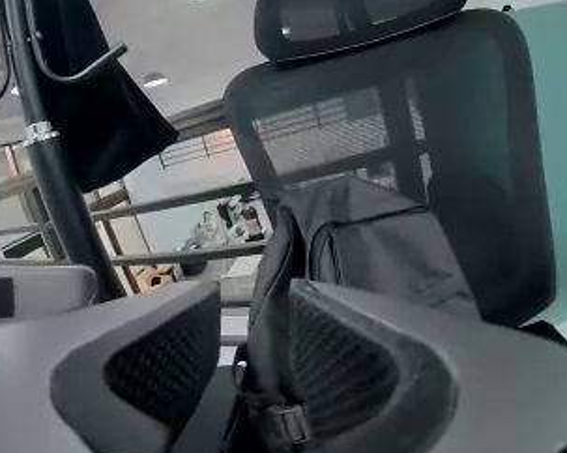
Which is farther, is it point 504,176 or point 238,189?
point 238,189

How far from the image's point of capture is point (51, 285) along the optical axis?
111 mm

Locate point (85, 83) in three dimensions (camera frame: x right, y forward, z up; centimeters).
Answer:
(-23.6, 25.6, 15.7)

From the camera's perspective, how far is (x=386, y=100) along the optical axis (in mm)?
397

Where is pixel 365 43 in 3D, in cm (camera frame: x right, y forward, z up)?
(13.7, 37.6, 27.8)

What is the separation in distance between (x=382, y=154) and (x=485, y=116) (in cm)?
17.3

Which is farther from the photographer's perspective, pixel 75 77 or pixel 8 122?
pixel 8 122

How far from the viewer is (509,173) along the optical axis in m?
0.374

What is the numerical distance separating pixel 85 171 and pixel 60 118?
0.073 m

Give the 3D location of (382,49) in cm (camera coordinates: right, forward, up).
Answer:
(16.4, 37.6, 26.7)

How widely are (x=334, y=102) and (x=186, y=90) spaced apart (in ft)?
19.157

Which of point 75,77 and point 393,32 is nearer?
point 75,77

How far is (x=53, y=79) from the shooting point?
230 millimetres

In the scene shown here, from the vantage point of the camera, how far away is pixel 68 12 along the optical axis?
0.222 meters

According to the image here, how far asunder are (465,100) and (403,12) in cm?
16.9

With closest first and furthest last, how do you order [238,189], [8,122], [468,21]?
[468,21] → [238,189] → [8,122]

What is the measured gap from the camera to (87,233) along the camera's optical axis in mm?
301

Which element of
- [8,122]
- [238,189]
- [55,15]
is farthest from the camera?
[8,122]

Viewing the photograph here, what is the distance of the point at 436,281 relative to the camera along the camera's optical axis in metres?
0.298

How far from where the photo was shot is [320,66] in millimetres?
397

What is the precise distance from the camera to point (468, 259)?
0.426m

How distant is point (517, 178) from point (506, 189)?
0.080ft
